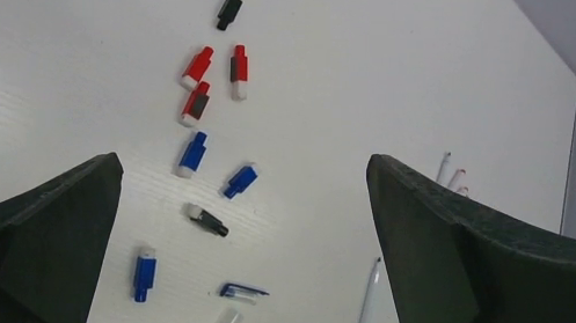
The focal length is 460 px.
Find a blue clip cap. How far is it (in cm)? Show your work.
Location: (144, 283)
Edge pixels: (141, 301), (148, 248)
Span in the image = √((148 − 141)² + (301 − 248)²) = 53 px
Actual span ≈ 3.9 cm
Distance from the camera = focal length × actual span ÷ span in the image = 460 × 3.9 ÷ 53 = 33.8 cm
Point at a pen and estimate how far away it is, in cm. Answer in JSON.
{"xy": [367, 310], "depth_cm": 48.4}
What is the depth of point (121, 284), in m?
0.344
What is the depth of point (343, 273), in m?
0.469
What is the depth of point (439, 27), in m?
0.599
